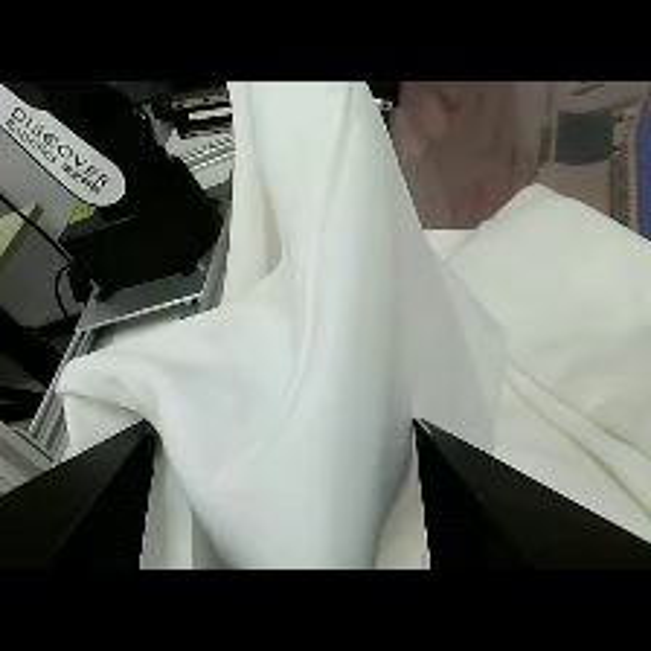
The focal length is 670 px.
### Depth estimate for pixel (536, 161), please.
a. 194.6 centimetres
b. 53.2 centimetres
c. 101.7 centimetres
b

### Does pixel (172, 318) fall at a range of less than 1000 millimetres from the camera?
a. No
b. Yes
b

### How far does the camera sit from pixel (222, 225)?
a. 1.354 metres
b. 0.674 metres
b

